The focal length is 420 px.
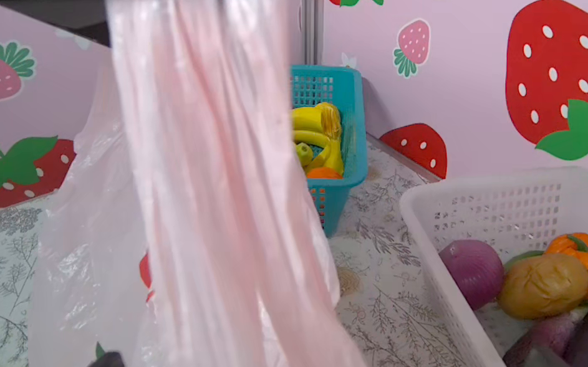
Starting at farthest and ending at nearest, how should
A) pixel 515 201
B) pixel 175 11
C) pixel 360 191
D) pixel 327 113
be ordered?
pixel 360 191
pixel 327 113
pixel 515 201
pixel 175 11

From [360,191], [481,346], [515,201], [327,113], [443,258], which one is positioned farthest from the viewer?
[360,191]

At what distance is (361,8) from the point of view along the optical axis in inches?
28.24

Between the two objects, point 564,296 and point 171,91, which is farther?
point 564,296

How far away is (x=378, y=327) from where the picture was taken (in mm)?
451

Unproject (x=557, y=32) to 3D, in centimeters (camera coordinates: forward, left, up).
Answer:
(46.1, -31.5, 16.9)

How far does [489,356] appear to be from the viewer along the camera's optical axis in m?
0.302

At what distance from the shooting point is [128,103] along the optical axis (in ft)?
0.258

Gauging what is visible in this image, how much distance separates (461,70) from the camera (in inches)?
23.21

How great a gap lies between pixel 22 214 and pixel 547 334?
65.2 cm

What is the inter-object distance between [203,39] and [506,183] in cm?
47.4

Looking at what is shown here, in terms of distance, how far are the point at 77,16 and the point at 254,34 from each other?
0.054 meters

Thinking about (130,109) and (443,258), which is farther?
(443,258)

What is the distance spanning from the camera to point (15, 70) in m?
0.606

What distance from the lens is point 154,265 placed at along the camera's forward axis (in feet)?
0.275

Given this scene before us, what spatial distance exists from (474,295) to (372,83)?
44.1cm

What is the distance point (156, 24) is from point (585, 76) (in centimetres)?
53.2

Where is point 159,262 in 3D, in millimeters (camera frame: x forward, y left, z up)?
(83, 25, -13)

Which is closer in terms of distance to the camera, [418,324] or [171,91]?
[171,91]

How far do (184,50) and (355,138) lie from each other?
19.28 inches

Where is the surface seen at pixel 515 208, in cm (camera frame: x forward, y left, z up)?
(48.1, -26.2, -2.6)

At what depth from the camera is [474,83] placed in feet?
1.903

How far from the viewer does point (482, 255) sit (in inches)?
16.65
